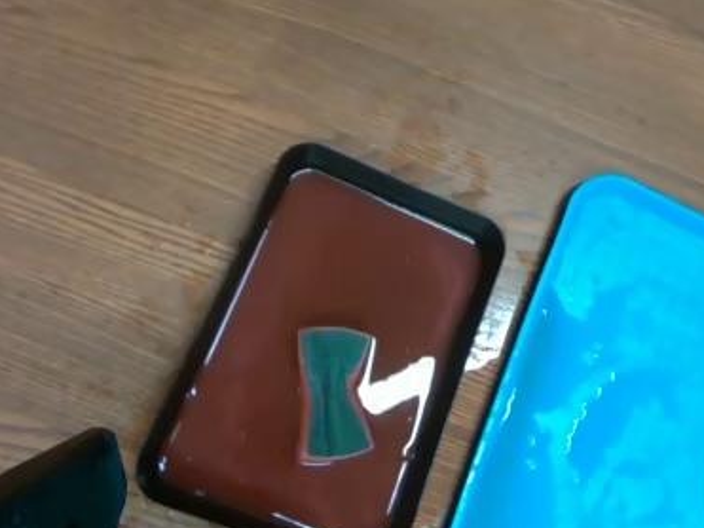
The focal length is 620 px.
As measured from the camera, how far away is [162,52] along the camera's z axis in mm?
517

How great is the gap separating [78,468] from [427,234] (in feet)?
1.406

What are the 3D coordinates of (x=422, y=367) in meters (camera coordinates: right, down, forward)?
(0.056, 0.080, 0.481)

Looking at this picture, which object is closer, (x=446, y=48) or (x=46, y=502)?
(x=46, y=502)

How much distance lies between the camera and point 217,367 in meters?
0.465

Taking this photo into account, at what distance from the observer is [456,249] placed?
0.502m

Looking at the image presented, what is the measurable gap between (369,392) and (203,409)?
11.9 centimetres

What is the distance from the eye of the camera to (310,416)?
0.465 m

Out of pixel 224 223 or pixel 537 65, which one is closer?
pixel 224 223

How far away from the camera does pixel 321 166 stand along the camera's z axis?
49.9cm

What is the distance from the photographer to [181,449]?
0.451 meters

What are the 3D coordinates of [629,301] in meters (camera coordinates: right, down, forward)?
(0.241, 0.032, 0.513)

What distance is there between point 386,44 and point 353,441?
0.337 meters

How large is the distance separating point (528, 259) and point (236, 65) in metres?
0.294

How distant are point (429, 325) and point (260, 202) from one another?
6.41 inches

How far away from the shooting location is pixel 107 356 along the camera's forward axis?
1.516ft

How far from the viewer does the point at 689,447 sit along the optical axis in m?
0.493

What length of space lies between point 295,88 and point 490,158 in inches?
7.01

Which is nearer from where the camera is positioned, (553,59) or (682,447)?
(682,447)

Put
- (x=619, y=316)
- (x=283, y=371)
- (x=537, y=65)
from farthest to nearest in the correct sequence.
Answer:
1. (x=537, y=65)
2. (x=619, y=316)
3. (x=283, y=371)

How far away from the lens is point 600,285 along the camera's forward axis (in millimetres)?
513

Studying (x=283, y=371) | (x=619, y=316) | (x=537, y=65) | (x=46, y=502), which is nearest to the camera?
(x=46, y=502)

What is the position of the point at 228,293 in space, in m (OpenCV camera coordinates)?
(-0.090, 0.022, 0.475)
